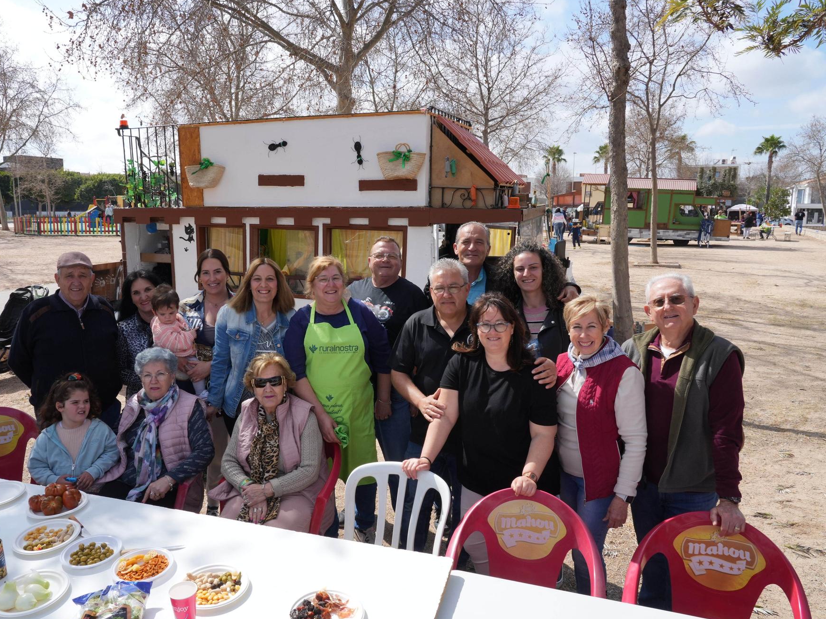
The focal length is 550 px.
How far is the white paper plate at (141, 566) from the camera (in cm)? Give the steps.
Endpoints: (114, 564), (175, 565)
Physical size ≈ 25.2 cm
Size in pixels = √((175 - 114)² + (565 - 564)²) = 61 px
Depth = focal length × physical size / size in pixels = 550 × 25.2 / 61 = 227.2 cm
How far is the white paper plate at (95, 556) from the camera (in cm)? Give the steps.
Endpoints: (62, 565), (121, 540)
Physical size ≈ 27.9 cm
Size in pixels = √((121 - 62)² + (565 - 540)²) = 64 px
Depth = focal length × physical size / size in pixels = 550 × 27.9 / 64 = 239.8 cm
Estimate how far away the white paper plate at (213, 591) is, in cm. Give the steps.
Endpoints: (185, 578), (249, 578)
Physical size ≈ 24.0 cm
Size in pixels = 249 - 185 = 64 px
Depth = focal length × physical size / size in pixels = 550 × 24.0 / 64 = 206.2 cm
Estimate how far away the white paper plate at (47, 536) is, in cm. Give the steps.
Endpoints: (13, 550), (80, 526)
Physical size ≈ 32.1 cm
Size in pixels = √((80 - 13)² + (550 - 526)²) = 71 px
Depth = focal length × physical size / size in pixels = 550 × 32.1 / 71 = 248.7 cm
